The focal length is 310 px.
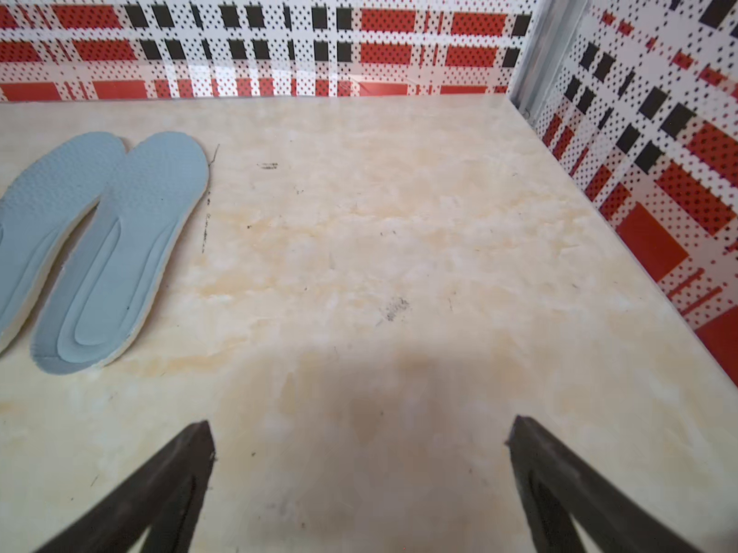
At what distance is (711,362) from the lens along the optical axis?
221 mm

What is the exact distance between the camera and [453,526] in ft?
0.509

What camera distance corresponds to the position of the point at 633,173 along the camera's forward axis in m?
0.307

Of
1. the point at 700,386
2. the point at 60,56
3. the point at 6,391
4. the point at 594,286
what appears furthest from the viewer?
the point at 60,56

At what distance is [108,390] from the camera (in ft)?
0.588

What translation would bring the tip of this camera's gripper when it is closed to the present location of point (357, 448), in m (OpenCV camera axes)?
(-0.003, 0.039, 0.076)

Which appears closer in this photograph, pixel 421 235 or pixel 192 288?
pixel 192 288

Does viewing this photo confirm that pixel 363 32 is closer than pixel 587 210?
No

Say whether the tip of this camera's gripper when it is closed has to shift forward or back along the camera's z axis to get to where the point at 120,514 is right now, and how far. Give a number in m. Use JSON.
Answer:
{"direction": "back", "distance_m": 0.035}

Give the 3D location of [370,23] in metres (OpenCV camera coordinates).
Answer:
(0.001, -0.295, 0.383)

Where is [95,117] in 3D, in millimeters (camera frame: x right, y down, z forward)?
(-341, -184, 367)

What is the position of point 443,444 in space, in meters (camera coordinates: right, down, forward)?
(0.041, 0.087, 0.177)

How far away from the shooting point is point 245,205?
0.933 feet

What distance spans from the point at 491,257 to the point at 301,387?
18.0 cm

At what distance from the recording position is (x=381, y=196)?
0.304m

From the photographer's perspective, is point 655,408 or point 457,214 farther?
point 457,214

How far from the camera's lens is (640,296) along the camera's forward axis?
0.252m

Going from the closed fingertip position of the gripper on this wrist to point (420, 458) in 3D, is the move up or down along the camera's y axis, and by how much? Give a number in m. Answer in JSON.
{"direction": "down", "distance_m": 0.043}

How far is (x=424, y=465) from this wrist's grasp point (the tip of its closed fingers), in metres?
0.093

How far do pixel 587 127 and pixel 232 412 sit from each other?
43.4 cm

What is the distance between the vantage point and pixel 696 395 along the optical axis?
0.205 meters

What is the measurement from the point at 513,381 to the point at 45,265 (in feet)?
1.116

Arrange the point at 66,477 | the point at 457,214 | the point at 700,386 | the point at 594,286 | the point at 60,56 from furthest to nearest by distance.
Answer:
1. the point at 60,56
2. the point at 457,214
3. the point at 594,286
4. the point at 700,386
5. the point at 66,477

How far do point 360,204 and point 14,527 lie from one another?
0.923 feet

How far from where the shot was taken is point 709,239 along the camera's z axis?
0.252 metres

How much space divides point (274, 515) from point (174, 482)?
0.313 feet

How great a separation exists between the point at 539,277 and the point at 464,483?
16.0cm
